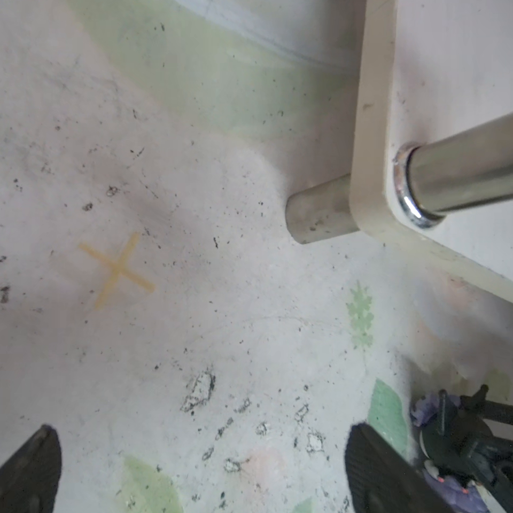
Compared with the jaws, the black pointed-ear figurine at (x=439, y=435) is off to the right.
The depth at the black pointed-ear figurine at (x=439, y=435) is 20cm.
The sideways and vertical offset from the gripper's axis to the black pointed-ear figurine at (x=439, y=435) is 13cm right and 9cm down.
